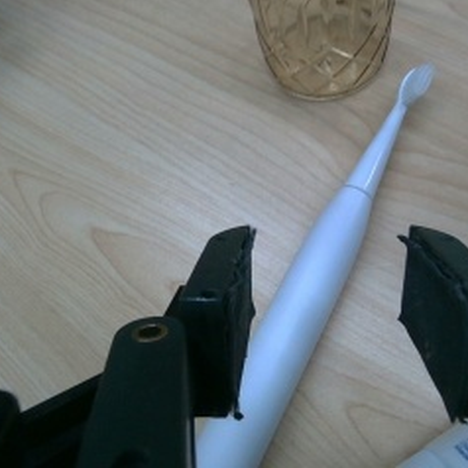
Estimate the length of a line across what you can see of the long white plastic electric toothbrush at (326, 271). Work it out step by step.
Physical size ≈ 2.3 cm
Endpoints: (297, 257), (345, 281)
Size in pixels = √((345 − 297)² + (281 − 257)²) = 54 px
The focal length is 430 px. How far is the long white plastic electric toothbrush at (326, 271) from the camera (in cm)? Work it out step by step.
Depth = focal length × physical size / size in pixels = 430 × 2.3 / 54 = 18.3 cm
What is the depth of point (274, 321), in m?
0.175
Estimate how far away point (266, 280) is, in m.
0.200
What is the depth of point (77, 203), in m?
0.232
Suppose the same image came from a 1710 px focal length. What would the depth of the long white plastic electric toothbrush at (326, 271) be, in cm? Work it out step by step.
Depth = focal length × physical size / size in pixels = 1710 × 2.3 / 54 = 72.8 cm
